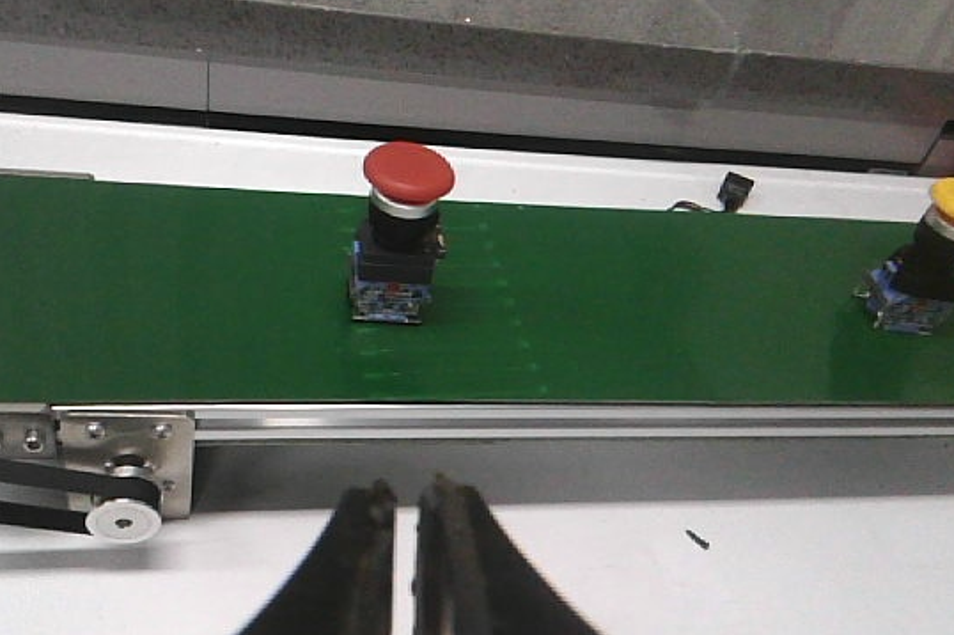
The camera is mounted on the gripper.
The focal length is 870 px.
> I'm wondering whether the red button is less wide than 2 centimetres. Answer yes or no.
no
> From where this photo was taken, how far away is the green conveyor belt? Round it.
about 37 centimetres
